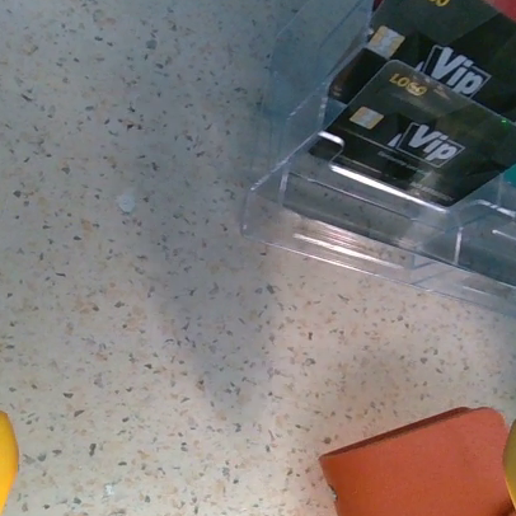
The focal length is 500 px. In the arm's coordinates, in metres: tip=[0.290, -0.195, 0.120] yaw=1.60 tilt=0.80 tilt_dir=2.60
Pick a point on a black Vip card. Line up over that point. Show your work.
Black Vip card: pixel (431, 24)
Going straight down, the gripper lands at: (119, 393)
Gap right in the picture ≈ 0.083 m
Gap up in the picture ≈ 0.131 m
Picture right, in the arm's axes = (cos(yaw), sin(yaw)) = (cos(1.60), sin(1.60)) = (-0.029, 1.000)
Picture up, in the arm's axes = (-sin(yaw), cos(yaw)) = (-1.000, -0.029)
Move = gap right × picture right + gap up × picture up = 0.083 × (-0.029, 1.000) + 0.131 × (-1.000, -0.029) = (-0.133, 0.079) m
New position = tip + move = (0.290, -0.195) + (-0.133, 0.079) = (0.157, -0.116) m
Length of the move = √((-0.133)² + 0.079²) = 0.155 m
Lined up before moving (within 0.02 m)? 0.155 ≥ 0.02, so no
